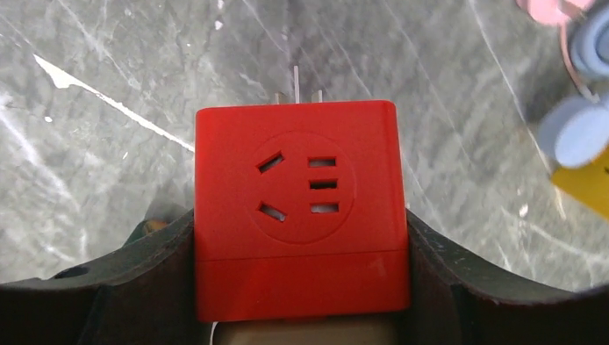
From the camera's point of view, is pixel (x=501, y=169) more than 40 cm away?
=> No
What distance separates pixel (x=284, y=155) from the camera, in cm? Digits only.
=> 10.4
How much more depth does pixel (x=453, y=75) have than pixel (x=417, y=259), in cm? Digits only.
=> 12.2
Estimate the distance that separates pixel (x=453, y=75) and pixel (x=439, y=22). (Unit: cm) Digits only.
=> 3.1
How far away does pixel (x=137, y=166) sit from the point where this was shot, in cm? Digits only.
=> 23.1
